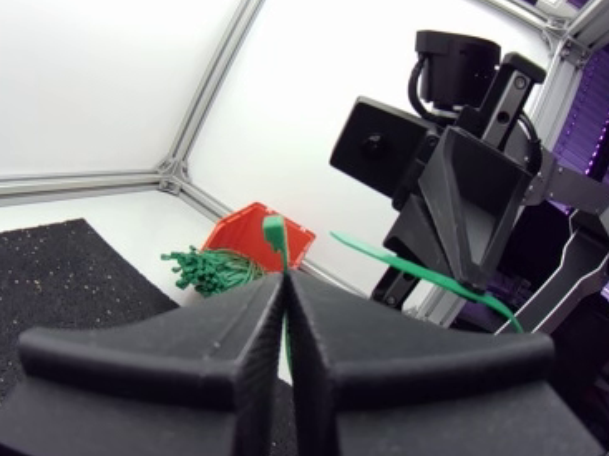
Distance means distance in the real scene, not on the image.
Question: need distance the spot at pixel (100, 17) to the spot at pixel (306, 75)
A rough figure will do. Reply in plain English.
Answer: The straight-line distance between the spot at pixel (100, 17) and the spot at pixel (306, 75) is 0.47 meters.

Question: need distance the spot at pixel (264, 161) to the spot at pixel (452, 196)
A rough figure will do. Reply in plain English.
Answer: The straight-line distance between the spot at pixel (264, 161) and the spot at pixel (452, 196) is 0.77 meters.

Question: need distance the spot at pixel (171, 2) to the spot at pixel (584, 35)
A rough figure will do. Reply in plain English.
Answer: The straight-line distance between the spot at pixel (171, 2) and the spot at pixel (584, 35) is 0.84 meters.

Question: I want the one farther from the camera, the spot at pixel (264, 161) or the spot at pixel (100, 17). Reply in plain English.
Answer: Of the spot at pixel (264, 161) and the spot at pixel (100, 17), the one with the larger depth is the spot at pixel (264, 161).

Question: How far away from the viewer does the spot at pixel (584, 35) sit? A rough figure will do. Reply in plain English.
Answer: The spot at pixel (584, 35) is at a depth of 0.52 meters.

